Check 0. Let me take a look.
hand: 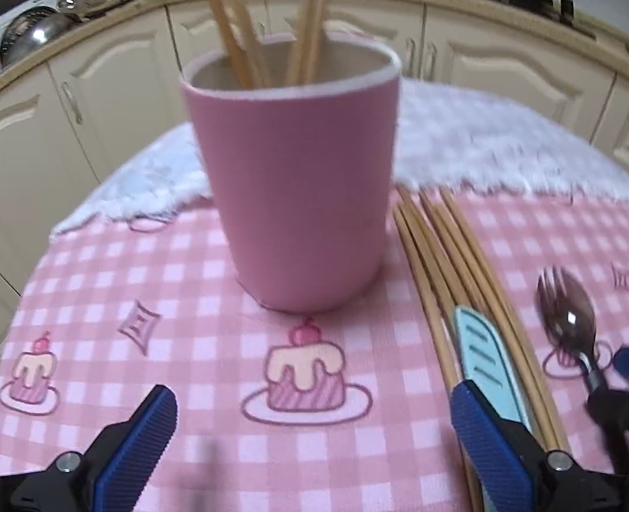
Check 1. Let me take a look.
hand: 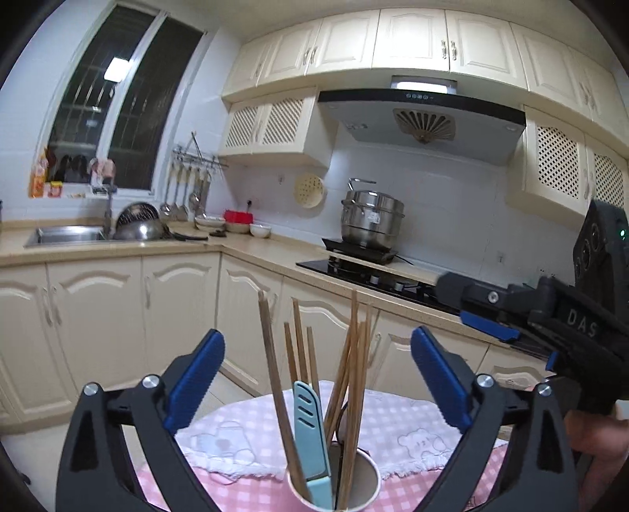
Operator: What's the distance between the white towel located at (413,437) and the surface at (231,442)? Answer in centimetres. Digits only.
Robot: 27.8
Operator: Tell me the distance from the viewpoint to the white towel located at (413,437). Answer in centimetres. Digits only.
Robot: 29.4
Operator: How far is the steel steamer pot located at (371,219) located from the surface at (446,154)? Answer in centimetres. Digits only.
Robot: 65.7
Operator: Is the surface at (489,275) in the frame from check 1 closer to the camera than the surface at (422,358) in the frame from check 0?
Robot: No
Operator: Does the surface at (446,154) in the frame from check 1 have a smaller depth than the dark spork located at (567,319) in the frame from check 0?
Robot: No
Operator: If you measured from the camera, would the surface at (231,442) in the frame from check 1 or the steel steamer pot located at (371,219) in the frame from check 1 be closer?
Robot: surface at (231,442) in the frame from check 1
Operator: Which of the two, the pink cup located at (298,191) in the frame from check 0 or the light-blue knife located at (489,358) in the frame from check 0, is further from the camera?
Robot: light-blue knife
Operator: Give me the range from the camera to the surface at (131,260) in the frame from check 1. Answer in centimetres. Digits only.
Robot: 74.2
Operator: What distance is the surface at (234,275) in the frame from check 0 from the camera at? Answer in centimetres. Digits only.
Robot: 18.9
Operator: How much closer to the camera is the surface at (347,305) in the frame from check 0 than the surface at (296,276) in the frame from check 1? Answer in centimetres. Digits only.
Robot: 76.8
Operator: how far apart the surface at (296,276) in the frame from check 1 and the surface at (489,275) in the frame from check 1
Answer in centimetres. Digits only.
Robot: 100.9
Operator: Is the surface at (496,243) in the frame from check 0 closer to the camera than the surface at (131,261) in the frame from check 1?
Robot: Yes
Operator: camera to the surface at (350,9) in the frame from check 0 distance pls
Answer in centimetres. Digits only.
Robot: 66.2
